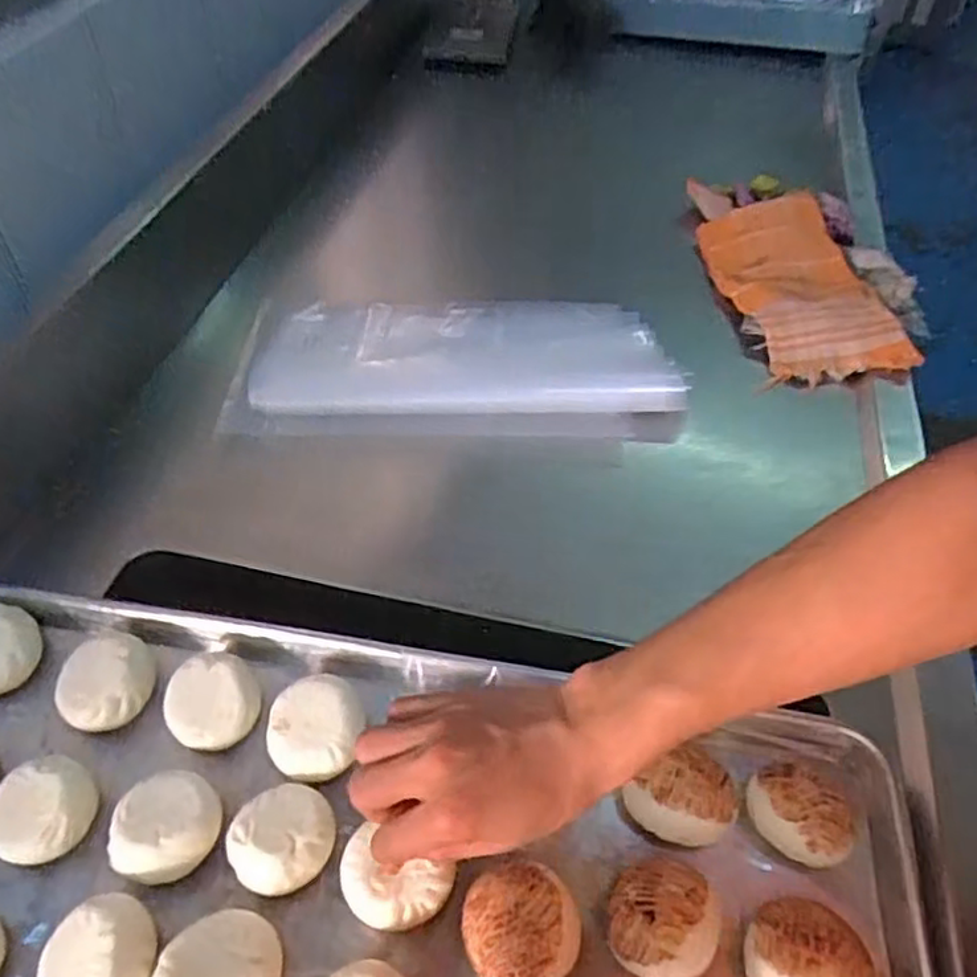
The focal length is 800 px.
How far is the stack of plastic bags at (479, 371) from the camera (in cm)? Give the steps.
Endpoints: (236, 368), (685, 377)
Actual span ~ 39.6 cm
Apparent span = sqrt((685 - 236)**2 + (377 - 368)**2) = 449 px
Depth = focal length * actual span / apparent span = 800 * 39.6 / 449 = 70.6 cm
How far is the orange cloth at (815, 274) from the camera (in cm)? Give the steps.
Endpoints: (709, 280), (912, 281)
Actual span ~ 20.4 cm
Apparent span = sqrt((912 - 709)**2 + (281 - 280)**2) = 203 px
Depth = focal length * actual span / apparent span = 800 * 20.4 / 203 = 80.4 cm
